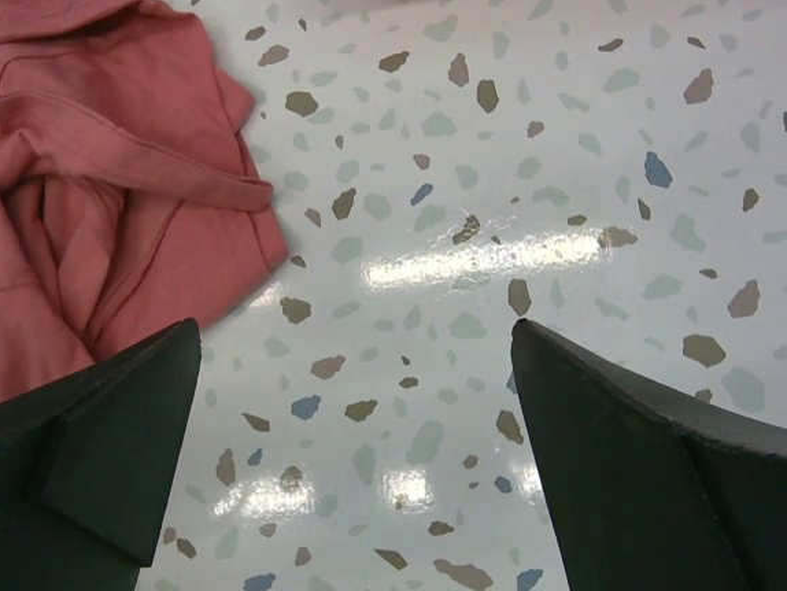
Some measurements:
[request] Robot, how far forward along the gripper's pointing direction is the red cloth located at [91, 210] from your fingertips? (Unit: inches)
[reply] 5.7 in
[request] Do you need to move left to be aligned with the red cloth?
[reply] yes
